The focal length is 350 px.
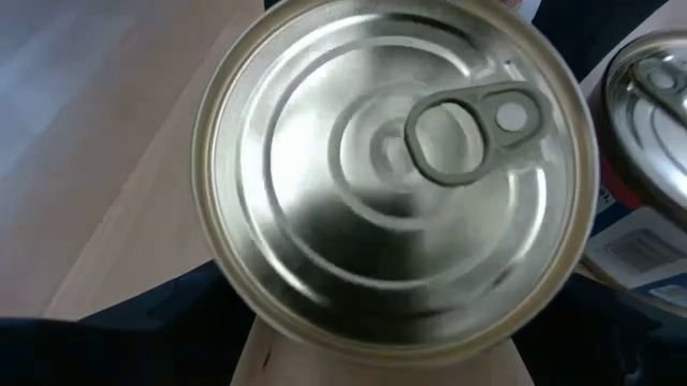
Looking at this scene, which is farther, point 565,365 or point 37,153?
point 37,153

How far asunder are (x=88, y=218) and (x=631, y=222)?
17.2cm

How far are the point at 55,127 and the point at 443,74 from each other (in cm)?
16.1

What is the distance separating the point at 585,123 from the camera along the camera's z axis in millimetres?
70

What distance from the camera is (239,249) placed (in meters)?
0.070

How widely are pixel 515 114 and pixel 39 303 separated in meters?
0.147

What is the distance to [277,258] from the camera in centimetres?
7.1

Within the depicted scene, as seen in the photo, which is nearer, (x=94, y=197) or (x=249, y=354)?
(x=249, y=354)

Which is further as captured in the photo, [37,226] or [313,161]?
[37,226]

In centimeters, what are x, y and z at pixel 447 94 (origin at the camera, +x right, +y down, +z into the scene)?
(2.1, -2.1, 7.1)

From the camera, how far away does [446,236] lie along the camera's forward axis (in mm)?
71

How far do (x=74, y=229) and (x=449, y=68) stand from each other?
0.133 meters

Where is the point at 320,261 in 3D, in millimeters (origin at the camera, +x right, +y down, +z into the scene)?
(-5, 13, 71)

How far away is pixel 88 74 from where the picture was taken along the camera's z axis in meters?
0.162

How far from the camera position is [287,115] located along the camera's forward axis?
0.075m

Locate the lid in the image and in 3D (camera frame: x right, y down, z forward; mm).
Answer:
[397, 172], at (11, -5, 72)

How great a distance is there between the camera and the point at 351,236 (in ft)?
0.236

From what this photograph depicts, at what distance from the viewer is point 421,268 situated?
0.232ft
